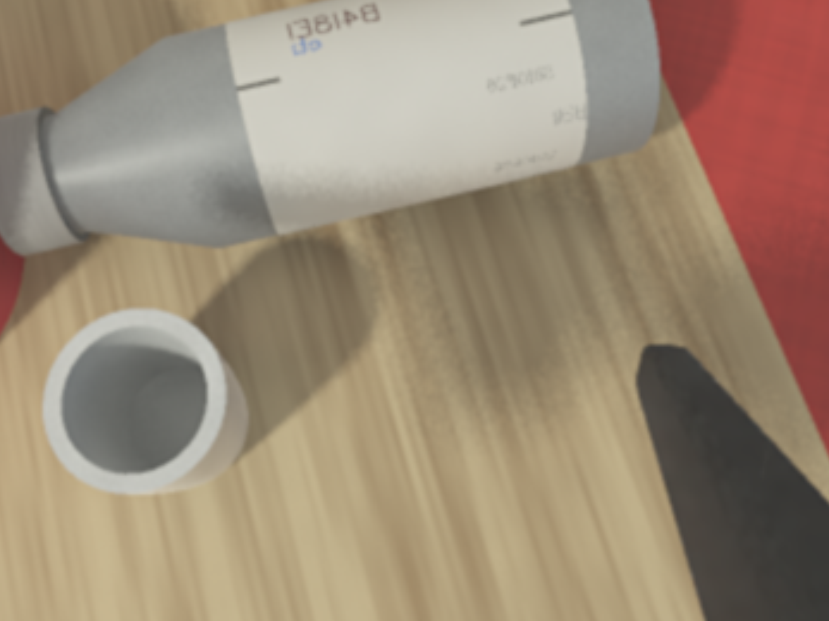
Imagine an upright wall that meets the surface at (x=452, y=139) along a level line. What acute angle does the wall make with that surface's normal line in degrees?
54 deg.

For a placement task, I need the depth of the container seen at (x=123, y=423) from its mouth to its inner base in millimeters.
35 mm.

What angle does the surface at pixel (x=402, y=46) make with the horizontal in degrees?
3 deg.

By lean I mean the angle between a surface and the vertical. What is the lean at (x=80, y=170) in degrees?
57 deg.

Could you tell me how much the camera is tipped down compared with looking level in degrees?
76 deg.

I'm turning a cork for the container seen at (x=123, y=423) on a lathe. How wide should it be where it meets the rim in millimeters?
28 mm.

